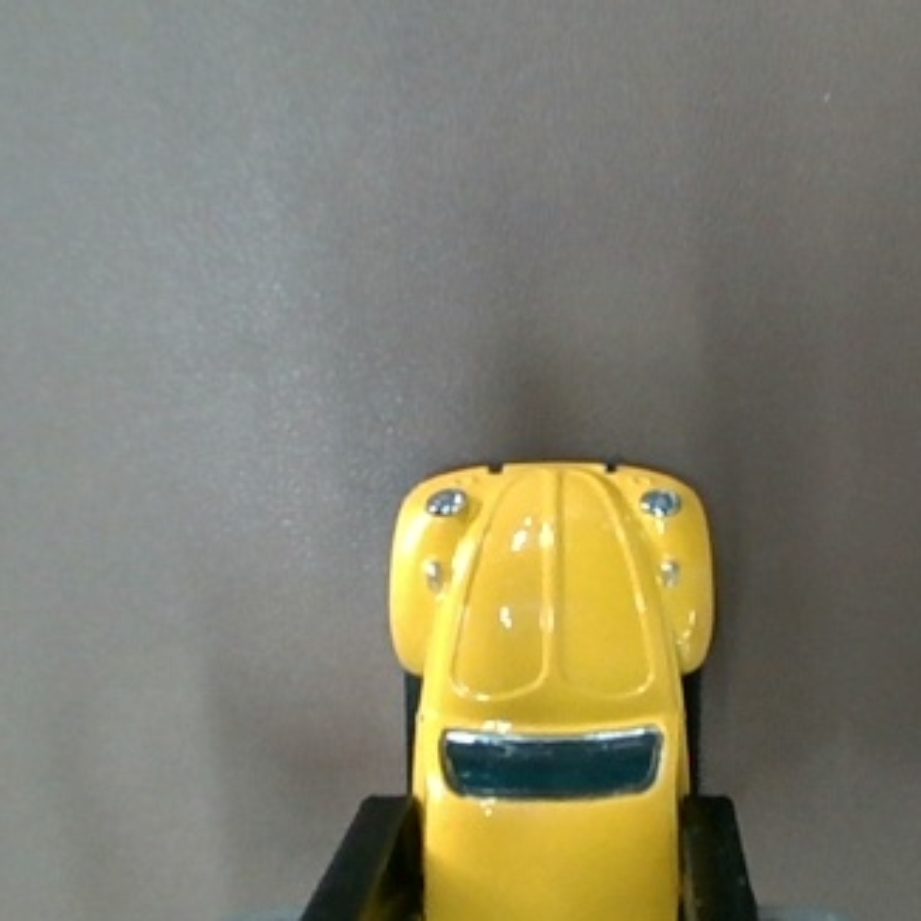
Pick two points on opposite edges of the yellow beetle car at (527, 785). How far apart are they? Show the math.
Actual size ≈ 3.8 cm
Edge pixels: (411, 785), (690, 785)
Size in the image = 690 - 411 = 279 px
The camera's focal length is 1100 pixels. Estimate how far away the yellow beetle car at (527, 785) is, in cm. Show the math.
Distance = focal length × actual size / size in the image = 1100 × 3.8 / 279 = 15.0 cm
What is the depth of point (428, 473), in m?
0.17
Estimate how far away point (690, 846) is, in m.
0.14
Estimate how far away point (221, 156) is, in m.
0.17
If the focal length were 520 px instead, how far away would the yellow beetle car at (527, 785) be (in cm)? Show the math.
Distance = focal length × actual size / size in the image = 520 × 3.8 / 279 = 7.1 cm
